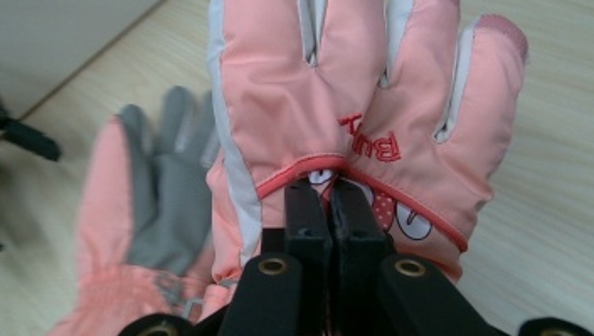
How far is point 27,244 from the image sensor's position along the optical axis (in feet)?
0.885

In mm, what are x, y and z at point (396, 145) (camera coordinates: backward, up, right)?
(-107, 6, 28)

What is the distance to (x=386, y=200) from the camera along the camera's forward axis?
10.3 cm

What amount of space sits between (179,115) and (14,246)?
0.535 feet

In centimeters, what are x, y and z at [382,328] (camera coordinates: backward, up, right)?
(-7.0, -3.1, 1.7)

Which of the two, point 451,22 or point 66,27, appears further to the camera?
point 66,27

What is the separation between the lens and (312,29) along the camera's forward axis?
0.335 feet

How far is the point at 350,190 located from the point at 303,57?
3.8cm

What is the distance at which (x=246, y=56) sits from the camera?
0.322 ft

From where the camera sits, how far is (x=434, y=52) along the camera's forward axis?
0.356ft

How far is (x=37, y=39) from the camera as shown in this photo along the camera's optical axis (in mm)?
329

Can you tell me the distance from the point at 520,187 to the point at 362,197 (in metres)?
0.168

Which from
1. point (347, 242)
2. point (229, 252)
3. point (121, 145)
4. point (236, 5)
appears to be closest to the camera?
point (347, 242)

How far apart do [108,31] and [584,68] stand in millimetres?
409

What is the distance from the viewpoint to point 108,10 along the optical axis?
0.364 metres

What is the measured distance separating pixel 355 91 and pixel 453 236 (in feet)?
0.157

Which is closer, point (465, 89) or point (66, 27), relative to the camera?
point (465, 89)

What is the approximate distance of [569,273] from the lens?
0.188 m

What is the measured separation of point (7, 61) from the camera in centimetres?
31.9

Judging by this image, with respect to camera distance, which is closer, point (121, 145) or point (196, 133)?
point (121, 145)

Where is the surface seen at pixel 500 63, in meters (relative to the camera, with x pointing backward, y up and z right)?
(-0.110, 0.031, 0.060)

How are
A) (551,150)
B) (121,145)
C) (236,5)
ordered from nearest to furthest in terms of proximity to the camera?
(236,5)
(551,150)
(121,145)

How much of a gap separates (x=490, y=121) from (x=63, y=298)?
274 millimetres
